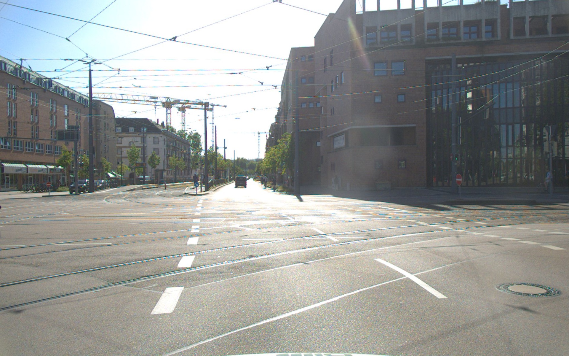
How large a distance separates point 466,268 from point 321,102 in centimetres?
6037

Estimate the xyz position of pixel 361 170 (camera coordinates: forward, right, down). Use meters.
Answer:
(50.96, 7.68, -0.51)

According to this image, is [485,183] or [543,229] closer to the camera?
[543,229]

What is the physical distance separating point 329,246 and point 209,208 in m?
14.4

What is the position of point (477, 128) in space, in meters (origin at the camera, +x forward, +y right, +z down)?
(52.78, 20.76, -4.92)

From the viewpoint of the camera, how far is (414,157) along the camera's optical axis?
164 feet

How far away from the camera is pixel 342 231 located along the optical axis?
45.7 ft

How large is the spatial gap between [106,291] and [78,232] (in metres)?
8.45

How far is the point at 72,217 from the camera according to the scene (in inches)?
813

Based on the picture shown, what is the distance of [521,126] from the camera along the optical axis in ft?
150

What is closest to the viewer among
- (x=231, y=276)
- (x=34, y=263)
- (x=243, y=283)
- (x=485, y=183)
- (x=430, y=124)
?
(x=243, y=283)

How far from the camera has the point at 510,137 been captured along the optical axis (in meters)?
46.1

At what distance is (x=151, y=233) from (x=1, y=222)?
555 cm

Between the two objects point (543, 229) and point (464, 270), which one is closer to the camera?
point (464, 270)

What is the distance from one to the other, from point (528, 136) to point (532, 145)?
86cm

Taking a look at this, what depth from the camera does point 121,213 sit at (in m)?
22.2

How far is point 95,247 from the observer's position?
1164cm

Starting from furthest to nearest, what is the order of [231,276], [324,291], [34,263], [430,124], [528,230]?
[430,124], [528,230], [34,263], [231,276], [324,291]

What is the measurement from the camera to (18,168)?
3012 inches

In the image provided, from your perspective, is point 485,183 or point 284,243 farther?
point 485,183

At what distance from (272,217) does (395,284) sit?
1196 cm

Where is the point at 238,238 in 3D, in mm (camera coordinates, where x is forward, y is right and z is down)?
(12341, -1304, 1557)

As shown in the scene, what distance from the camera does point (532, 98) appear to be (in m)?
45.4
